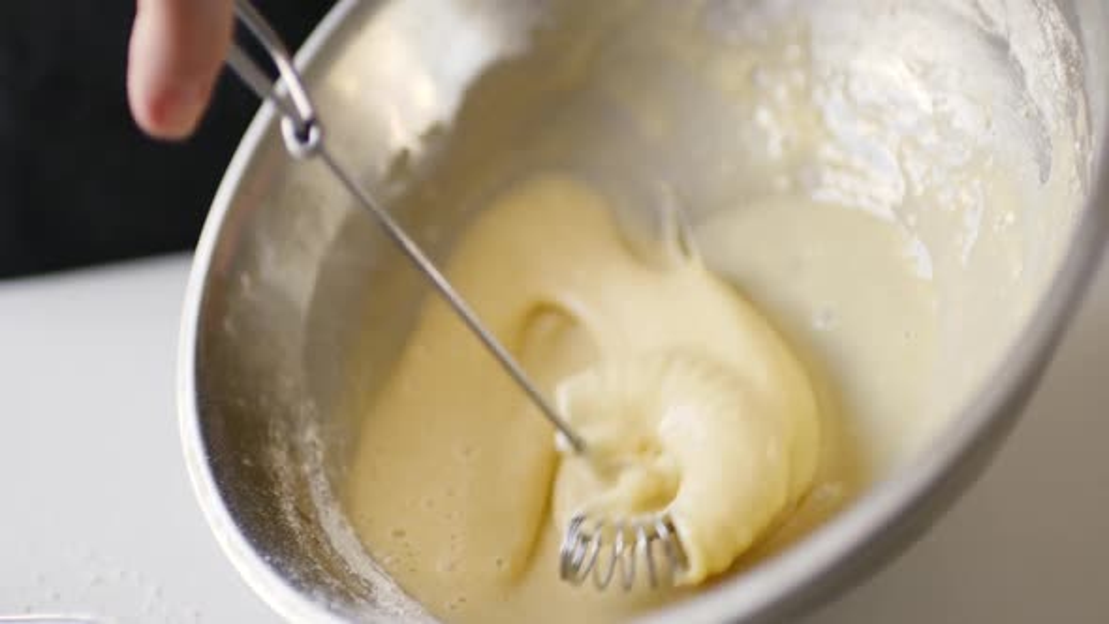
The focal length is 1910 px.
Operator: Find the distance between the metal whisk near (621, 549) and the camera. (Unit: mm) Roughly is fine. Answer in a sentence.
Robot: The z-distance from the camera to the metal whisk near (621, 549) is 667 mm.
